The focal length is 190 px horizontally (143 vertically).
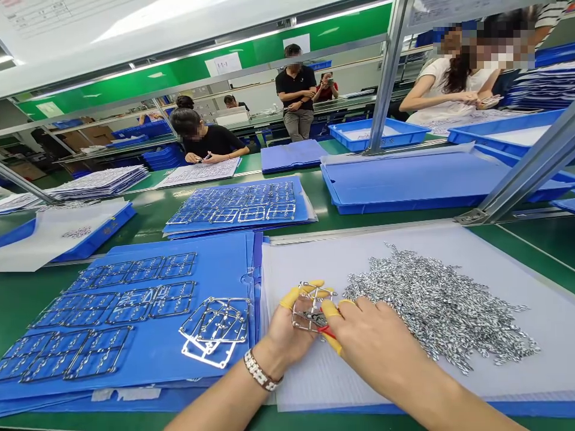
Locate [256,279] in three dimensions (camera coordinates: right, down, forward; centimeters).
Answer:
(-7.4, 19.2, 42.5)

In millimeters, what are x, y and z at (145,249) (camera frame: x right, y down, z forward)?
(-447, 140, 534)

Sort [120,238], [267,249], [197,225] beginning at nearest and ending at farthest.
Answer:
1. [267,249]
2. [197,225]
3. [120,238]

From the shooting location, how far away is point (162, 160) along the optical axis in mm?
2759

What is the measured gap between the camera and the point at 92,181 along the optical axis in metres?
1.074

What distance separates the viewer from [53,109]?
6.403 feet

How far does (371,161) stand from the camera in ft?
2.566

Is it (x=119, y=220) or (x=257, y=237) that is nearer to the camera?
(x=257, y=237)

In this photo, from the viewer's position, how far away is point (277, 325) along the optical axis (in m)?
0.275

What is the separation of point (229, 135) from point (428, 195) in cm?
125.3

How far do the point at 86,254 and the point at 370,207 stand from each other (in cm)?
99.9

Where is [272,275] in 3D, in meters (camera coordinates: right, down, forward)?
(-0.038, 0.185, 0.434)

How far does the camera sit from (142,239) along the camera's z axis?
0.731 m

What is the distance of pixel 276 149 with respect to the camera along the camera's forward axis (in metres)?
1.154

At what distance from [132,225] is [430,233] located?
111.5 centimetres

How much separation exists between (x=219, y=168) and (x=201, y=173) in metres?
0.122

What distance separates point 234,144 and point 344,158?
931 mm

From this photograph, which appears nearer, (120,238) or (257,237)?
(257,237)

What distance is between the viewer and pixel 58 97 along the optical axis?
198.0 cm

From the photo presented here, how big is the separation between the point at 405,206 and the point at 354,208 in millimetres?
133

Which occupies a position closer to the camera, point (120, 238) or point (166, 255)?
point (166, 255)

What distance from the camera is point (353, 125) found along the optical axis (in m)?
1.335

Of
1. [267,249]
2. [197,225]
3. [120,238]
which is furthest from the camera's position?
[120,238]
